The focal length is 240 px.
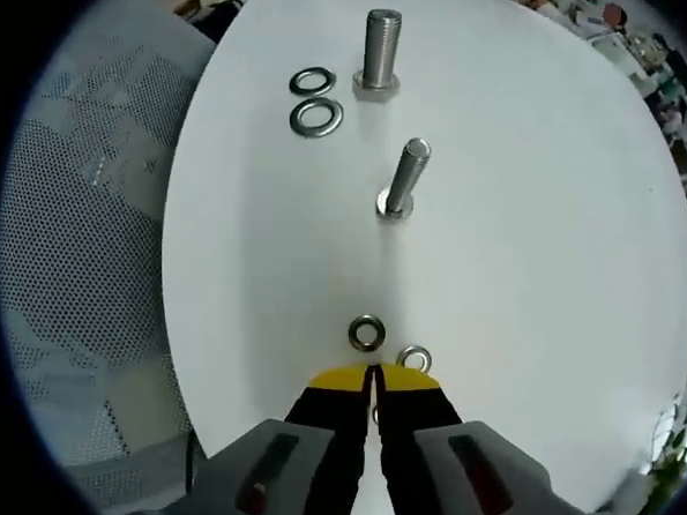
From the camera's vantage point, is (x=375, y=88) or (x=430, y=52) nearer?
(x=375, y=88)

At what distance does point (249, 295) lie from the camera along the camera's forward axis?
133mm

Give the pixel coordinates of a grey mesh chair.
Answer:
(81, 246)

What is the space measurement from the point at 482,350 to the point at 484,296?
3.4 cm

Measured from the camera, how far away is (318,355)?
0.13 metres

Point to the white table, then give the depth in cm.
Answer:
[531, 211], 13.5 cm

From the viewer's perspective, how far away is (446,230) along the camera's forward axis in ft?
0.44

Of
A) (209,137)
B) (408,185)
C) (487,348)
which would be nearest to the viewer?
(408,185)

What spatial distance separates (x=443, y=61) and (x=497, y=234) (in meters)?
0.17

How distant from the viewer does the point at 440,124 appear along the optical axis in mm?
146

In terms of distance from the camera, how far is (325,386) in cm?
8.9

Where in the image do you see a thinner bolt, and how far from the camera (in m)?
[401, 183], 0.098 m

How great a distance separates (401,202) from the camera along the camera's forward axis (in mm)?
117

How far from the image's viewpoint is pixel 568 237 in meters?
0.13

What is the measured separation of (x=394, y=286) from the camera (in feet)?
0.43

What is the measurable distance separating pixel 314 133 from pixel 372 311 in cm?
11.7

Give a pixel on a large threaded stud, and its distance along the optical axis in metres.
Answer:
(376, 52), 0.108 metres

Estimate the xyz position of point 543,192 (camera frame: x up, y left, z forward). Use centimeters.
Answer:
(5.1, -15.3, 13.7)

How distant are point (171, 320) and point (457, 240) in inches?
7.54

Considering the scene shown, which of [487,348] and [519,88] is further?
[519,88]

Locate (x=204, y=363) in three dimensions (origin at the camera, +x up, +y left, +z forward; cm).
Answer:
(-6.7, 9.0, 12.7)
